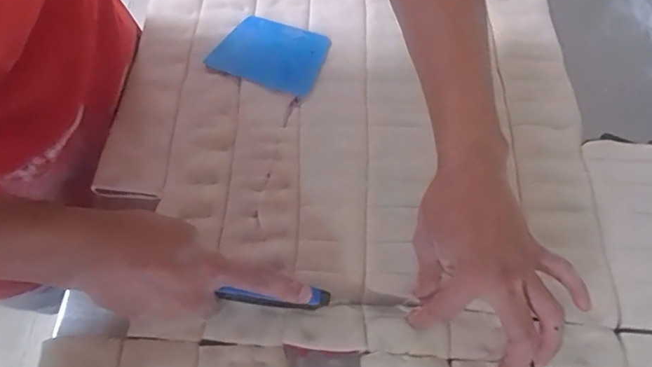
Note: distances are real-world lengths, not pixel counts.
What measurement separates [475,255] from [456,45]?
15.0 cm

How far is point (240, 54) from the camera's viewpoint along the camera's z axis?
1.802 feet

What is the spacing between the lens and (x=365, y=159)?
486 mm

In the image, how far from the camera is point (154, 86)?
0.54 metres

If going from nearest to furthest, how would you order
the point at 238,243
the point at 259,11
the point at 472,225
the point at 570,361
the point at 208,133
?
the point at 472,225
the point at 570,361
the point at 238,243
the point at 208,133
the point at 259,11

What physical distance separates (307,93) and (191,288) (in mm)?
251

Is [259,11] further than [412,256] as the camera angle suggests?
Yes

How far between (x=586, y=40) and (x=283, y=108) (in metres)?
0.36

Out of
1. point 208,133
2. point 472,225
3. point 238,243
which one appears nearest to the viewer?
point 472,225

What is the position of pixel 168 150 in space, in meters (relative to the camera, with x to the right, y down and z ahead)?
(-0.162, -0.034, 0.500)

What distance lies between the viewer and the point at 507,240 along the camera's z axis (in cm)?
35.4

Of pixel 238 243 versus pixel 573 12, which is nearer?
pixel 238 243

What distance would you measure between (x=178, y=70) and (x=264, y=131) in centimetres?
13.8

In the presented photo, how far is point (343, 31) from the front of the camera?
21.87 inches

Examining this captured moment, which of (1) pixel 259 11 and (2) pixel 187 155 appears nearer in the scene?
(2) pixel 187 155

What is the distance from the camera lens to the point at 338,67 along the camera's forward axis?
1.754ft

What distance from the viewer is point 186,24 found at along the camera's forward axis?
584 millimetres

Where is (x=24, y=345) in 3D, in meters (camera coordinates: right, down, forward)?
(-0.758, 0.404, 1.239)

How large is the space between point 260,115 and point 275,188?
8.8 cm

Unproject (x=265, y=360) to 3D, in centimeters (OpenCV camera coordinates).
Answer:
(-4.9, 14.1, 40.2)

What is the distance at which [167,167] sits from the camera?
492 mm

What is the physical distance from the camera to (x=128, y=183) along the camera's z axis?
1.588 ft

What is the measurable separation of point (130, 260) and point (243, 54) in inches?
11.51
